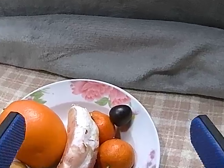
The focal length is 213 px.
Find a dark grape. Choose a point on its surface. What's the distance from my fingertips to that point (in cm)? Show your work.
Where the fingertips would meet: at (107, 115), depth: about 12.9 cm
Dark grape: at (120, 115), depth: about 21.1 cm
Forward = object depth - fingertip depth = 21.1 - 12.9 = 8.2 cm
Right of the fingertips: about 1.4 cm
Down from the fingertips: about 2.3 cm
Total distance = sqrt(forward^2 + right^2 + down^2) = sqrt(8.2^2 + 1.4^2 + 2.3^2) = 8.6 cm
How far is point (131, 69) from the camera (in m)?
0.272
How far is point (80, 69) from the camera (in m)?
0.293
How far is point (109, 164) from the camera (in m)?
0.175
